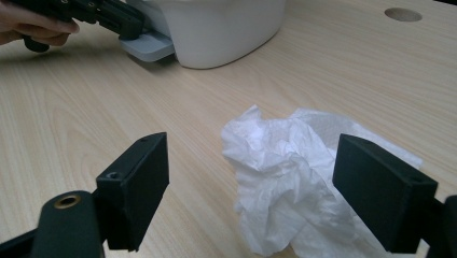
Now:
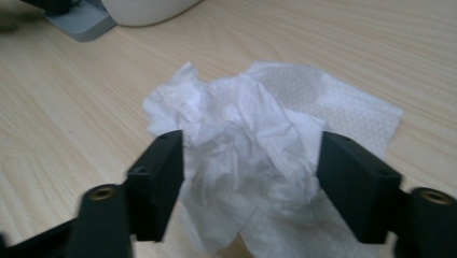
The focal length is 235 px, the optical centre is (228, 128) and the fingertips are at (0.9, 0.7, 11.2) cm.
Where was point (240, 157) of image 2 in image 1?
[303, 178]
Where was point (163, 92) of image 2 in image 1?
[233, 126]
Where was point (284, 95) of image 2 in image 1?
[323, 137]
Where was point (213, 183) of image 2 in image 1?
[278, 197]
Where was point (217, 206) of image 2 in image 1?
[276, 217]
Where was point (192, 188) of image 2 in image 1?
[256, 201]
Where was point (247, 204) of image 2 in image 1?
[300, 217]
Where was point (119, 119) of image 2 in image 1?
[183, 142]
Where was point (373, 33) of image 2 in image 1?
[394, 94]
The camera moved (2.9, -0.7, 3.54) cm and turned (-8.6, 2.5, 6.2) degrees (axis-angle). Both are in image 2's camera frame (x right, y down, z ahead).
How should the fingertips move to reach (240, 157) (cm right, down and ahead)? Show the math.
In image 1: (303, 178)
Lens distortion: small
With the camera's turn undone = (303, 178) rotated by (8.6, -2.5, -6.2) degrees = (294, 134)
Parallax in x = 294 - 240 = 54 px
Pixels from centre = 294 - 228 = 66 px
Depth = (focal length × move right - pixels from centre × move ahead) / parallax = (235 × 2.9 - 66 × 3.54) / 54 = (681.5 - 233.64) / 54 = 447.86 / 54 = 8.3 cm
Right of the camera = (x - centre x) × depth / focal length = (240 - 228) × 8.3 / 235 = 0.4 cm
Down from the camera = (y - centre y) × depth / focal length = (157 - 128) × 8.3 / 235 = 1.0 cm
Offset = (right, down, depth) - fingertips = (0.4, 1.0, 8.3) - (0.9, 0.7, 11.2) = (-0.5, 0.3, -2.9) cm
Between the fingers? maybe
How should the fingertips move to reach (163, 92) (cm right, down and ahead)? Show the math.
In image 1: (233, 126)
Lens distortion: small
With the camera's turn undone = (233, 126) rotated by (8.6, -2.5, -6.2) degrees = (221, 90)
Parallax in x = 221 - 163 = 58 px
Pixels from centre = 221 - 228 = -7 px
Depth = (focal length × move right - pixels from centre × move ahead) / parallax = (235 × 2.9 - (-7) × 3.54) / 58 = (681.5 - (-24.78)) / 58 = 706.28 / 58 = 12.2 cm
Right of the camera = (x - centre x) × depth / focal length = (163 - 228) × 12.2 / 235 = -3.4 cm
Down from the camera = (y - centre y) × depth / focal length = (92 - 128) × 12.2 / 235 = -1.9 cm
Offset = (right, down, depth) - fingertips = (-3.4, -1.9, 12.2) - (0.9, 0.7, 11.2) = (-4.3, -2.6, 1.0) cm
Between the fingers? no
